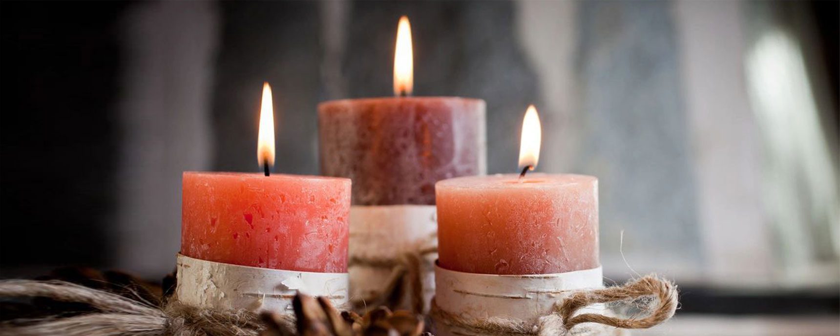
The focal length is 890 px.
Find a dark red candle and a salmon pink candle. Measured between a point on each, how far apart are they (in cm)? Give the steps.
Dark red candle: at (401, 145), depth ≈ 43.2 cm
Salmon pink candle: at (263, 234), depth ≈ 35.1 cm
Offset in the image plane ≈ 6.4 cm
Depth offset = 43.2 - 35.1 = 8.1 cm
Distance = sqrt(offset in the image plane^2 + depth offset^2) = sqrt(6.4^2 + 8.1^2) = 10.3 cm
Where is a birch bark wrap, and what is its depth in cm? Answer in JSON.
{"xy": [253, 285], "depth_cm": 34.7}
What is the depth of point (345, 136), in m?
0.443
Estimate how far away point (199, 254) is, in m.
0.358
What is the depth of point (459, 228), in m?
0.368
